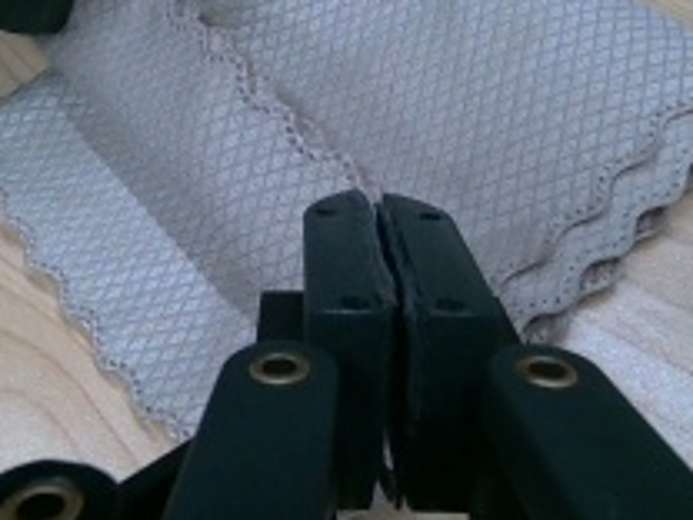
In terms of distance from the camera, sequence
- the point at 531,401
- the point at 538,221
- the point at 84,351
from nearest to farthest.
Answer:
the point at 531,401
the point at 538,221
the point at 84,351

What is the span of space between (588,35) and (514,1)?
0.015m

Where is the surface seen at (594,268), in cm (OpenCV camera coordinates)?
(3.9, 0.1, 11.6)

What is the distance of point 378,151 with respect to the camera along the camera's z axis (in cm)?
12.9

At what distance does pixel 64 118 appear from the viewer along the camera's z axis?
0.533 ft

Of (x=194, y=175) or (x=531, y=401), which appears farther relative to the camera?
(x=194, y=175)

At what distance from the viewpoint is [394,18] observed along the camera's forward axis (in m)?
0.137

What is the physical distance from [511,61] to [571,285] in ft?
0.134

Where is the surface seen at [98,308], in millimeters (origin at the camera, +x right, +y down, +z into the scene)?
(-49, 9, 140)

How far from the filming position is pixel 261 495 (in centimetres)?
5.5

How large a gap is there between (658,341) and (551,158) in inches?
1.38

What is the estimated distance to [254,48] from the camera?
14.7cm

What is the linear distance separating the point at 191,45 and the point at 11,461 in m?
0.083

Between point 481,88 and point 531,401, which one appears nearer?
point 531,401

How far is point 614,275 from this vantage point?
4.71 inches

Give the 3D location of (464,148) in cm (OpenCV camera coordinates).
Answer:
(2.0, -1.9, 12.2)

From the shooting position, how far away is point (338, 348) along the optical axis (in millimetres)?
76

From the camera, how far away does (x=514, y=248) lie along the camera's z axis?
113 millimetres

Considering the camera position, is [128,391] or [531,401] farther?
[128,391]

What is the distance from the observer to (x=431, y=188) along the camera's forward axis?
123 millimetres

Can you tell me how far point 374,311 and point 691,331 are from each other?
0.071 meters

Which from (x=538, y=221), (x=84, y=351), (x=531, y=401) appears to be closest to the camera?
(x=531, y=401)

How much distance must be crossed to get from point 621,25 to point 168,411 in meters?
0.105
